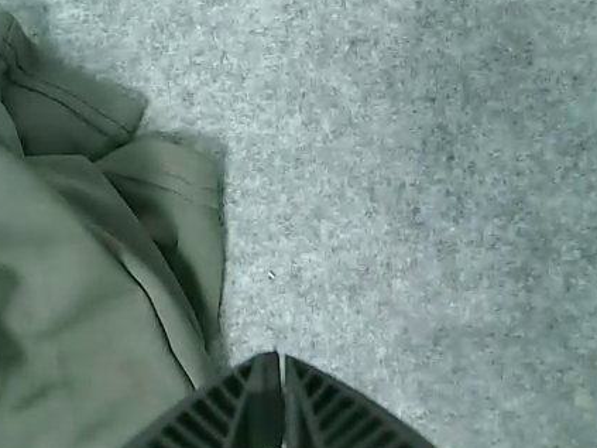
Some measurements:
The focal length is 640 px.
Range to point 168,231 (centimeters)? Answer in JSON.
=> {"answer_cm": 26.0}
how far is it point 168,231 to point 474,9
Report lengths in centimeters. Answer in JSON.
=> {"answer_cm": 15.2}
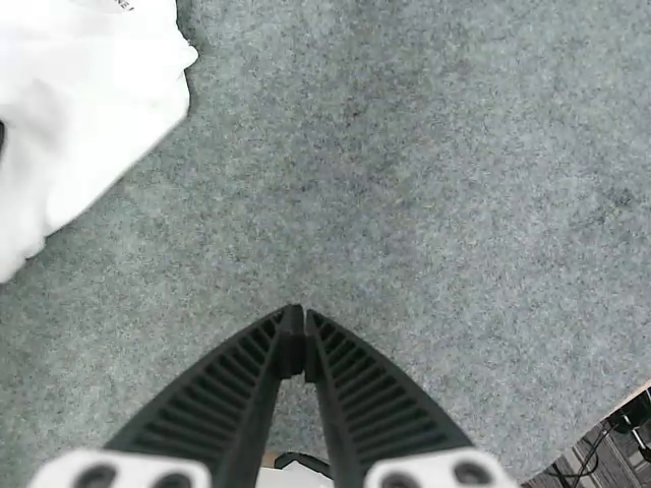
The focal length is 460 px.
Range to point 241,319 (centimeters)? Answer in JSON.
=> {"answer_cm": 26.8}
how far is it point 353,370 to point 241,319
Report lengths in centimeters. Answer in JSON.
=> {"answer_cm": 17.3}
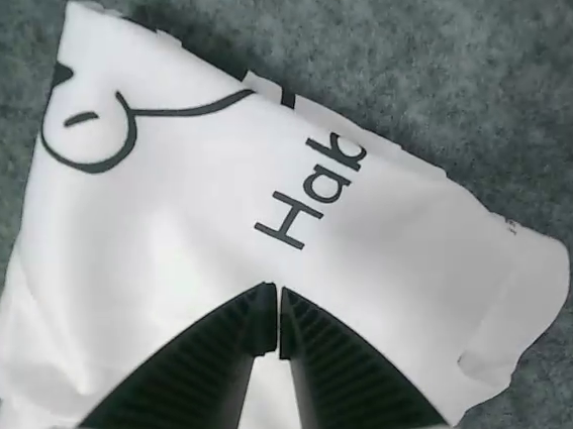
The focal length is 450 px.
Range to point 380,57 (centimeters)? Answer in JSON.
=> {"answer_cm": 15.7}
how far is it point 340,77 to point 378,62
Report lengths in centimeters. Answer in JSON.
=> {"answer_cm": 1.4}
